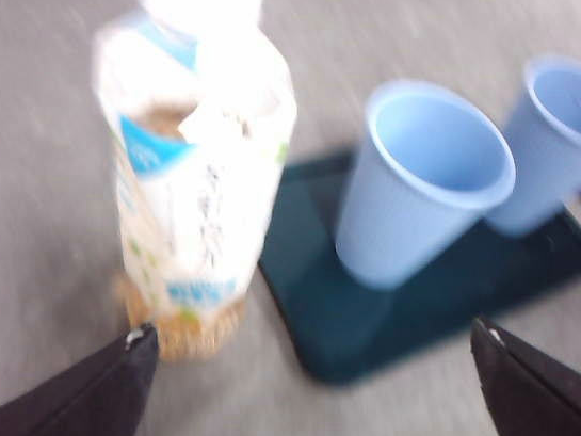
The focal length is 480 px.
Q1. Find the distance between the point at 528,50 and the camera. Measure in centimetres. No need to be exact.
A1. Around 57 centimetres.

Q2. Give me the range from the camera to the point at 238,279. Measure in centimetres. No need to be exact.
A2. Around 23 centimetres.

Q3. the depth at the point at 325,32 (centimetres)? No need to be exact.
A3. Around 50 centimetres.

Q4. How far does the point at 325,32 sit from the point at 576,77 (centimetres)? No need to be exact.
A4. Around 25 centimetres.

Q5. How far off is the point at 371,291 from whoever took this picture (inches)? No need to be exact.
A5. Around 13 inches.

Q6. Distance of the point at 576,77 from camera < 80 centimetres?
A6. Yes.

